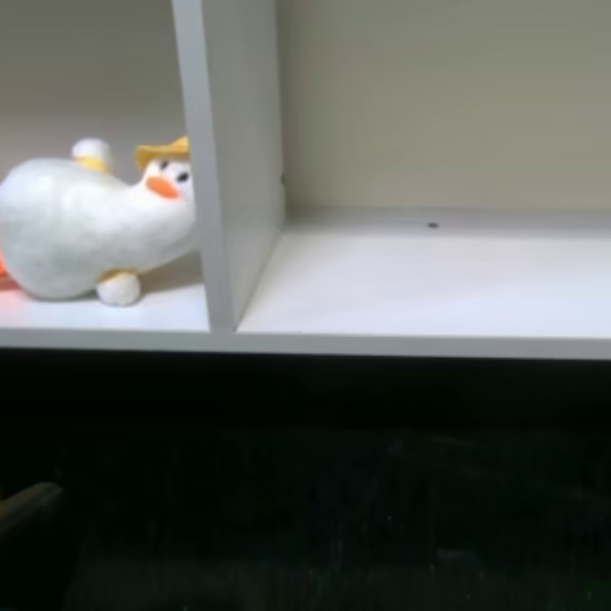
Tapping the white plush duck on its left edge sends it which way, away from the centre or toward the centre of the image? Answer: toward the centre
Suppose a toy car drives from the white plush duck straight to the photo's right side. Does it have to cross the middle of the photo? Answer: yes
